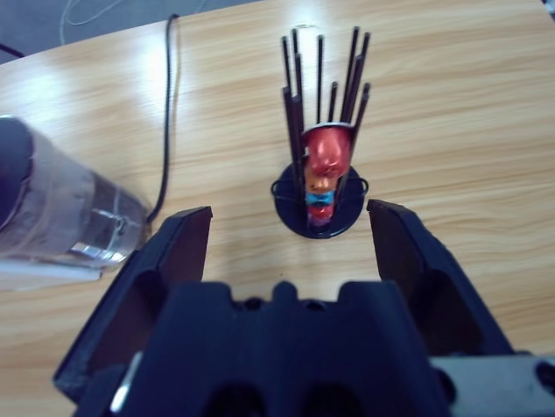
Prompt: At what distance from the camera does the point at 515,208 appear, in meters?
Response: 0.293 meters.

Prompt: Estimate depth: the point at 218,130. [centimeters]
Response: 37.5 centimeters.

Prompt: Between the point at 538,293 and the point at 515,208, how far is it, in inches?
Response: 3.8 inches.

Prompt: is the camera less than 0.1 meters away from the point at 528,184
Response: No.

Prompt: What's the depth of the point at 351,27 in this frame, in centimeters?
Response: 40.7 centimeters.

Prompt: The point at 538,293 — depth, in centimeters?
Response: 26.2 centimeters.

